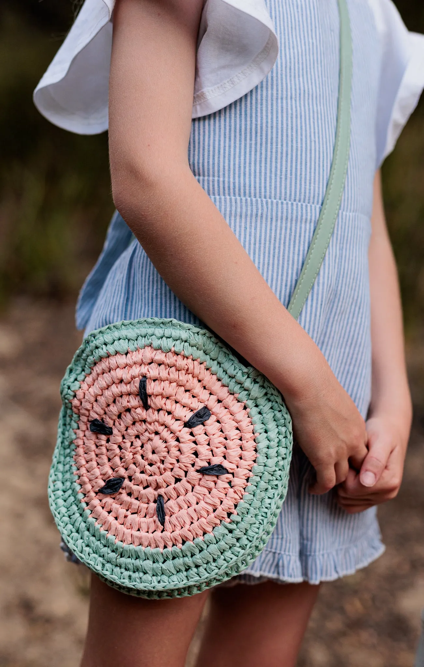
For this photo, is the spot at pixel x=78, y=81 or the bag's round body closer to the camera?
The bag's round body.

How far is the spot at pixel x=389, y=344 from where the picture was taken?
77.2cm.

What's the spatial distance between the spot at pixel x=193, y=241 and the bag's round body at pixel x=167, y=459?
14.2cm.

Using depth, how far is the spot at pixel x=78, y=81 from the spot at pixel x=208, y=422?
30.1cm.

